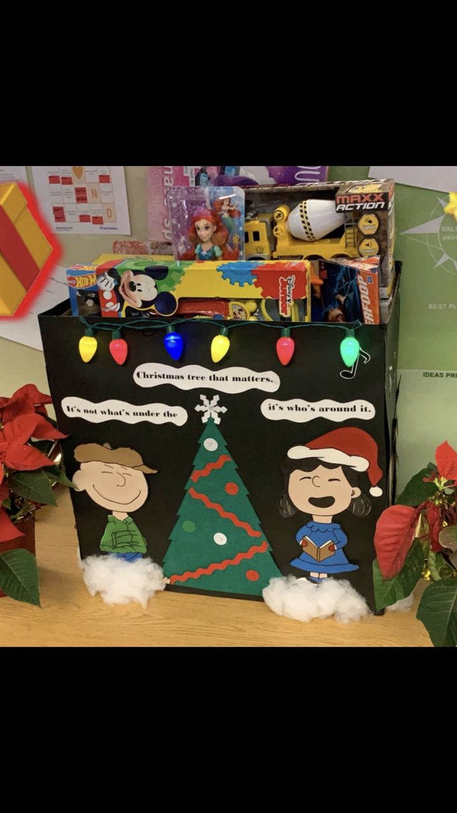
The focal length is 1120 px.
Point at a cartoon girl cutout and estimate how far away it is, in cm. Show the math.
Pixel: (328, 495)
Edges: (312, 580), (343, 428)
Span in the image = sqrt((343 - 312)**2 + (580 - 428)**2) = 155 px
Physical span ~ 27.5 cm
Depth = focal length * physical span / span in the image = 1120 * 27.5 / 155 = 198.7 cm
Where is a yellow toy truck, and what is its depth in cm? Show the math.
Pixel: (290, 245)
Edges: (244, 232), (356, 245)
Span in the image = sqrt((356 - 244)**2 + (245 - 232)**2) = 113 px
Physical span ~ 20.6 cm
Depth = focal length * physical span / span in the image = 1120 * 20.6 / 113 = 204.2 cm
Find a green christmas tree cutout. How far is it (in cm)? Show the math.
Pixel: (218, 524)
Edges: (205, 396), (225, 592)
Span in the image = sqrt((225 - 205)**2 + (592 - 396)**2) = 197 px
Physical span ~ 36.5 cm
Depth = focal length * physical span / span in the image = 1120 * 36.5 / 197 = 207.5 cm
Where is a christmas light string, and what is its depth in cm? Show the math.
Pixel: (218, 340)
Edges: (81, 338), (356, 338)
Span in the image = 356 - 81 = 275 px
Physical span ~ 47.7 cm
Depth = focal length * physical span / span in the image = 1120 * 47.7 / 275 = 194.3 cm
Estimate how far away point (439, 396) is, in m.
2.287
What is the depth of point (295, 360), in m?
1.913
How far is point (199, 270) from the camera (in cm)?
192.7
